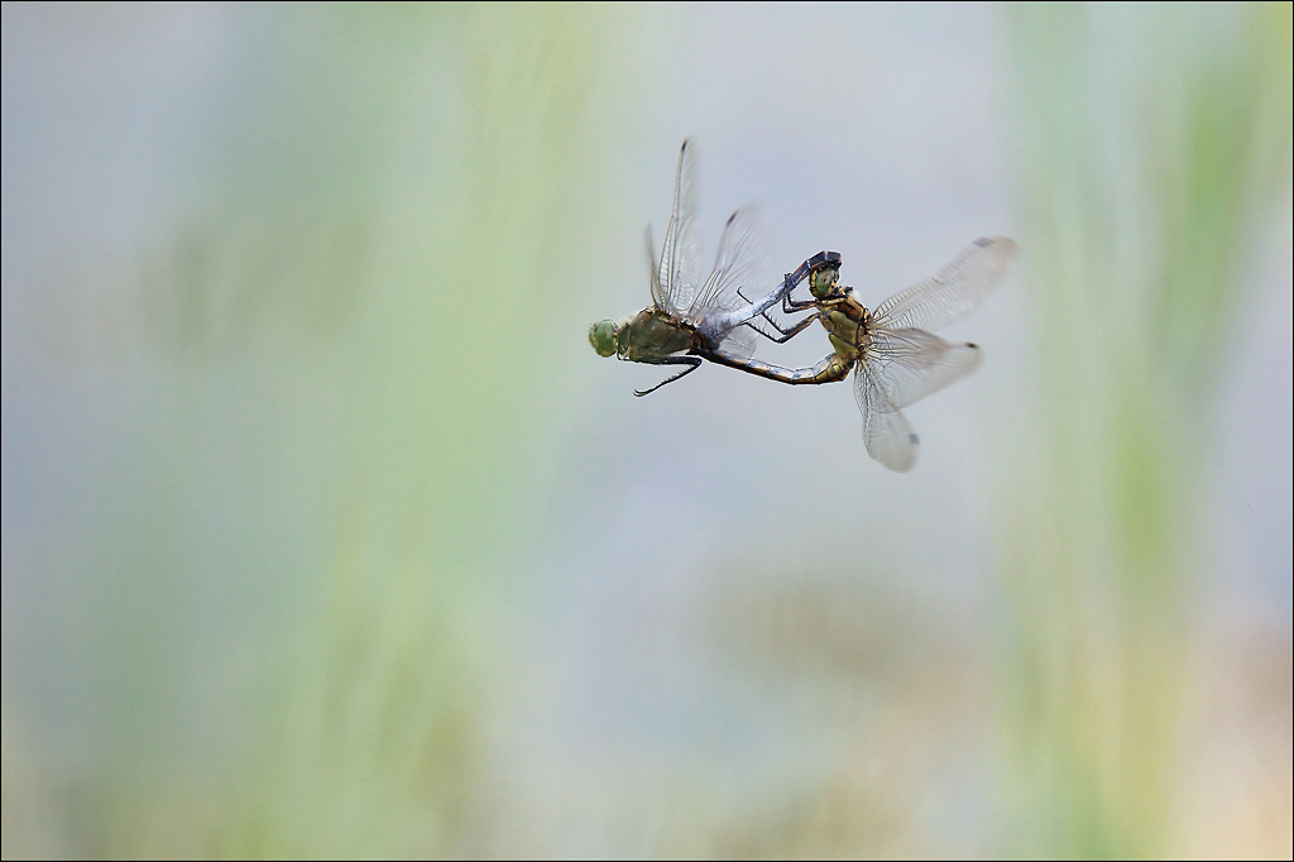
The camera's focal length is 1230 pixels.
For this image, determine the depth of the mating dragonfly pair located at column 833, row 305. about 8.7 in
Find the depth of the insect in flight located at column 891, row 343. about 9.0 in
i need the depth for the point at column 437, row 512 about 11.9 in
